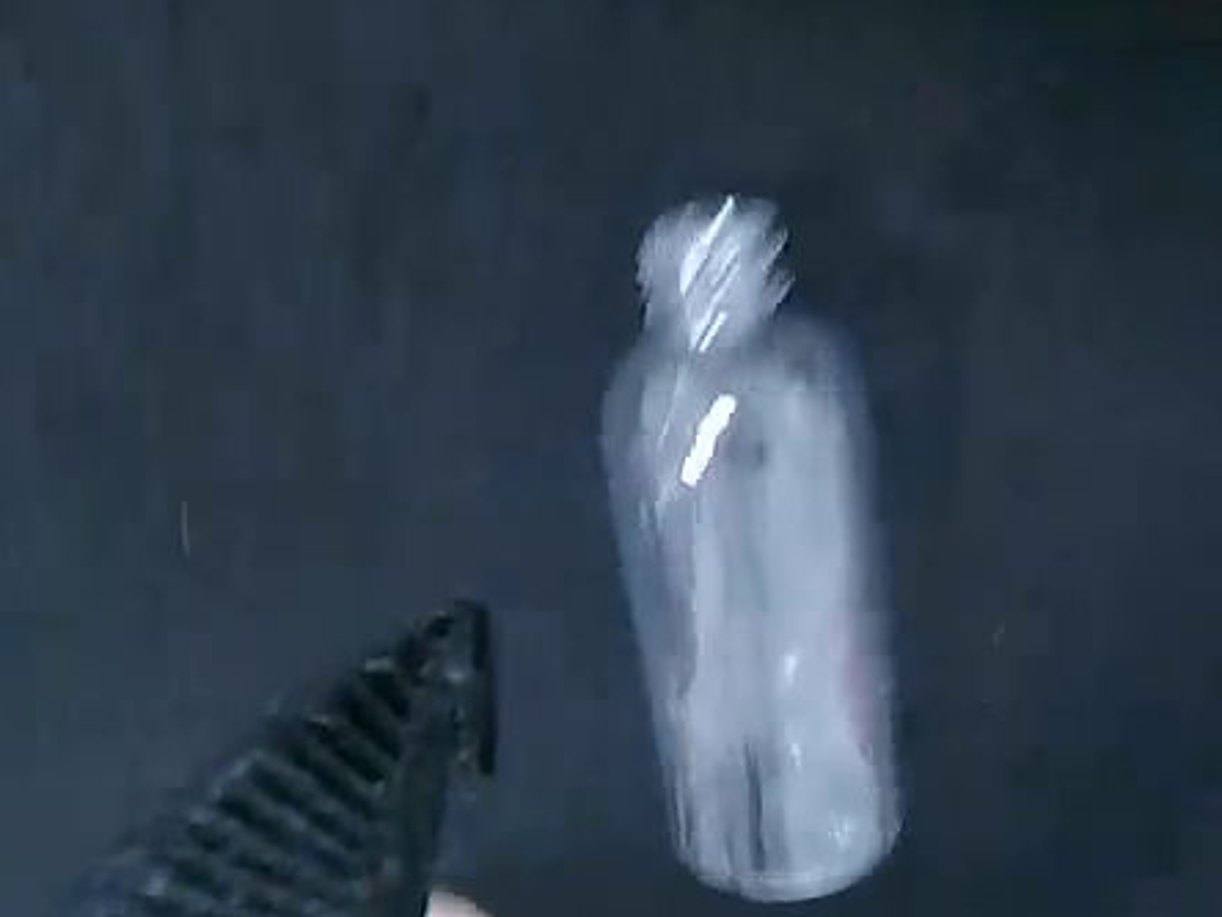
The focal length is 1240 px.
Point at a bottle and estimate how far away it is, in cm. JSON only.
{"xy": [733, 411], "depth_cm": 21.3}
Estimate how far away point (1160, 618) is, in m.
0.230
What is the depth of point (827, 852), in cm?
24.6
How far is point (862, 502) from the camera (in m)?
0.221
